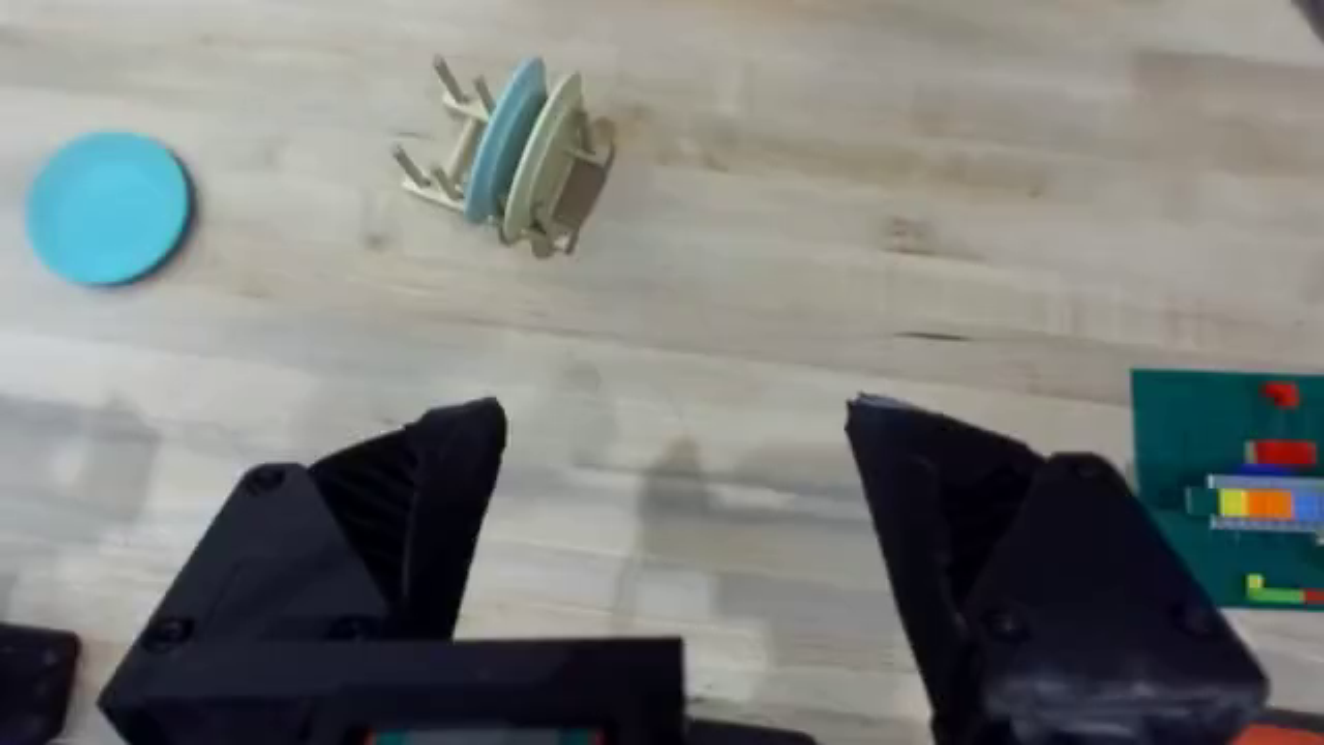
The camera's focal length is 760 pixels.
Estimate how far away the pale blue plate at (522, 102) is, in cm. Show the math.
Actual size ≈ 10.7 cm
Opposite edges: (471, 222), (538, 59)
Apparent size = √((538 − 471)² + (222 − 59)²) = 176 px
Distance = focal length × actual size / apparent size = 760 × 10.7 / 176 = 46.2 cm
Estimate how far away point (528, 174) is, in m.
0.441
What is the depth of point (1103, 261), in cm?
54.2
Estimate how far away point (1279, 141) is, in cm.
55.5
